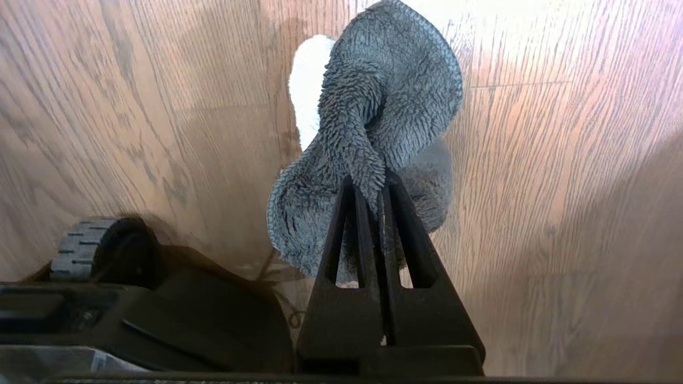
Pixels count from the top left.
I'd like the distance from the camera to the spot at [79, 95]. Its depth is about 424 mm.
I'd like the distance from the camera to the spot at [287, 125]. Its depth is about 439 mm.
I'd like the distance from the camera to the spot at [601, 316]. Its depth is about 589 mm.
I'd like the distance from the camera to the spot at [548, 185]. Its depth is about 475 mm.
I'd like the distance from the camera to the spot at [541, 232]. Its depth is about 510 mm.
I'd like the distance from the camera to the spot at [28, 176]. Its depth is about 477 mm.
